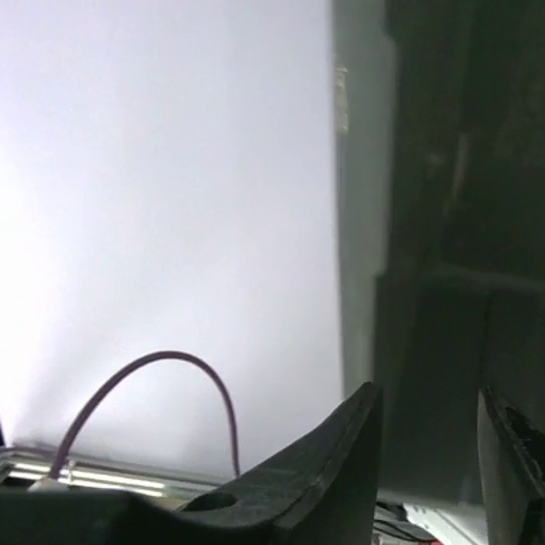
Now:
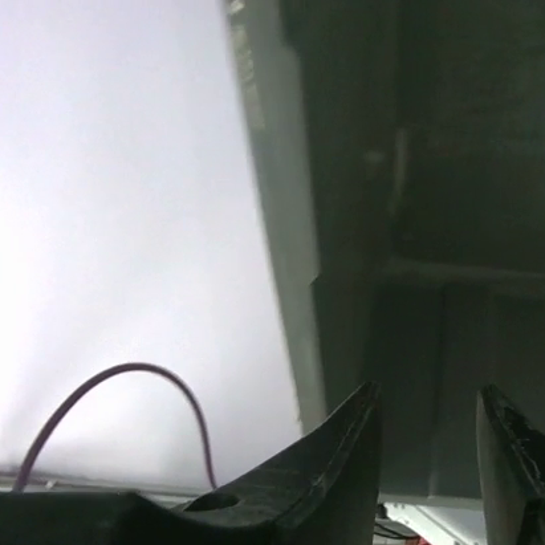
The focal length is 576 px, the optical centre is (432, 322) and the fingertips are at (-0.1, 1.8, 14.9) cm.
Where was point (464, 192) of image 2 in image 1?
[523, 205]
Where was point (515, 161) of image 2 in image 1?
out of view
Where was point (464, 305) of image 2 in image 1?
[509, 315]
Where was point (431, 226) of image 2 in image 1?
[487, 236]
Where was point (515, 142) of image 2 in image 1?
out of view
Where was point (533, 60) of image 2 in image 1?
out of view
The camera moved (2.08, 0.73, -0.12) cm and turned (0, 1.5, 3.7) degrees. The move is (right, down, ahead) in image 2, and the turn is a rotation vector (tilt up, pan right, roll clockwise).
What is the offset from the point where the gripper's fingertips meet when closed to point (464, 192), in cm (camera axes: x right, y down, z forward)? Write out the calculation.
Same point in image 1: (523, 205)
Lens distortion: small
With the camera's turn undone = (523, 205) rotated by (0, -1.5, -3.7) degrees = (500, 200)
Shift in x = 500 − 464 = 36 px
Pixels from centre = 500 − 432 = 68 px
Depth = (focal length × move right − pixels from centre × move ahead) / shift = (576 × 2.08 − 68 × (-0.12)) / 36 = (1198.08 − (-8.16)) / 36 = 1206.24 / 36 = 33.5 cm
Right of the camera = (x − centre x) × depth / focal length = (464 − 432) × 33.5 / 576 = 1.9 cm
Down from the camera = (y − centre y) × depth / focal length = (192 − 322) × 33.5 / 576 = -7.6 cm
Offset = (right, down, depth) − fingertips = (1.9, -7.6, 33.5) − (-0.1, 1.8, 14.9) = (2.0, -9.4, 18.6) cm
Would closing now pinch that exact spot? no
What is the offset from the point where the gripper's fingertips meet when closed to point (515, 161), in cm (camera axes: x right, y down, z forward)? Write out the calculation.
Same point in image 1: out of view, so can't triangulate
Estimated depth ≈ 32.3 cm
Right of the camera = (x − centre x) × depth / focal length = (515 − 432) × 32.3 / 576 = 4.7 cm
Down from the camera = (y − centre y) × depth / focal length = (161 − 322) × 32.3 / 576 = -9.0 cm
Offset = (right, down, depth) − fingertips = (4.7, -9.0, 32.3) − (-0.1, 1.8, 14.9) = (4.8, -10.8, 17.4) cm
Would closing now pinch that exact spot? no
